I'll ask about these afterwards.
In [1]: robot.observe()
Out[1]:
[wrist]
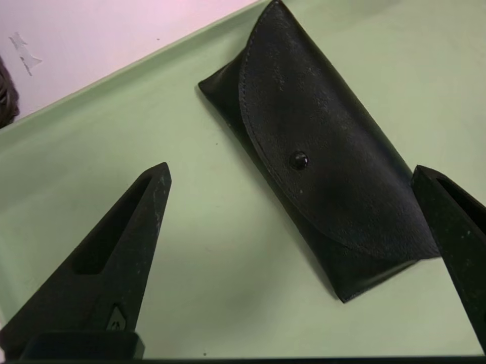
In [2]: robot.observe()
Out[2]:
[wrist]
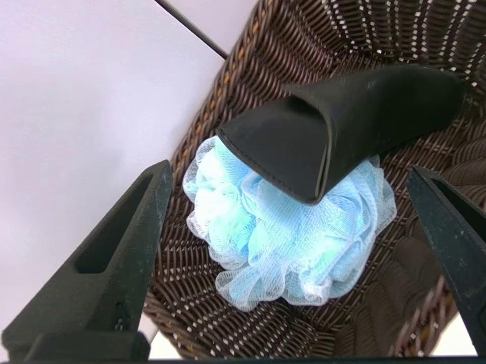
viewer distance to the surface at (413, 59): 0.249 m
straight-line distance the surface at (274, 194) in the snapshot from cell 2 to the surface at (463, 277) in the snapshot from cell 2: 0.110 m
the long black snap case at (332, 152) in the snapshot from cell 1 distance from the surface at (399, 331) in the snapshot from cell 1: 0.114 m
